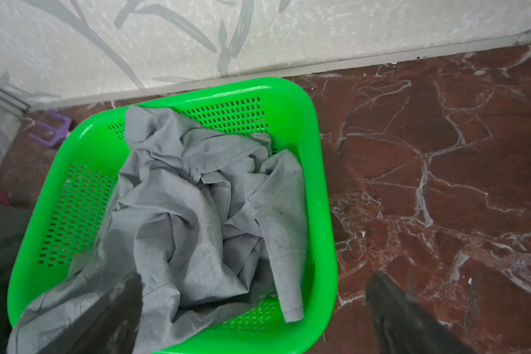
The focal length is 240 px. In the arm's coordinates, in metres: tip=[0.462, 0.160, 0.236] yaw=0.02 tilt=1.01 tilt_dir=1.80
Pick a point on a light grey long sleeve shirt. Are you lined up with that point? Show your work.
Light grey long sleeve shirt: at (208, 212)
Spot straight below the gripper: (296, 285)
Gap right in the picture ≈ -0.107 m
Gap up in the picture ≈ 0.075 m
Picture right, in the arm's axes = (cos(yaw), sin(yaw)) = (cos(0.02), sin(0.02)) = (1.000, 0.020)
Picture up, in the arm's axes = (-sin(yaw), cos(yaw)) = (-0.020, 1.000)
Move = gap right × picture right + gap up × picture up = -0.107 × (1.000, 0.020) + 0.075 × (-0.020, 1.000) = (-0.108, 0.073) m
Target = tip + move = (0.462, 0.160) + (-0.108, 0.073) = (0.354, 0.233) m
Distance to move = √((-0.108)² + 0.073²) = 0.130 m
Lined up (within 0.02 m)? 0.130 ≥ 0.02, so no
